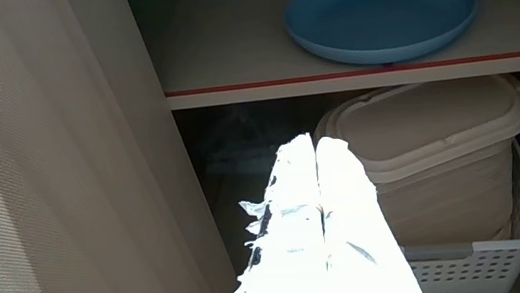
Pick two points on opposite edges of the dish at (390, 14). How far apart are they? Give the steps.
Real span ≈ 19.4 cm
Edges: (284, 14), (477, 14)
Apparent span = 477 − 284 = 193 px
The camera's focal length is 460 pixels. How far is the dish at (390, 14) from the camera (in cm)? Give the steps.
Distance = focal length × real span / apparent span = 460 × 19.4 / 193 = 46.2 cm
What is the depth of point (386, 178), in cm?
48.7
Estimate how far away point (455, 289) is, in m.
0.619
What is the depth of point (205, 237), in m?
0.536
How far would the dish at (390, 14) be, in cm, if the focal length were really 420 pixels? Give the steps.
Distance = focal length × real span / apparent span = 420 × 19.4 / 193 = 42.2 cm
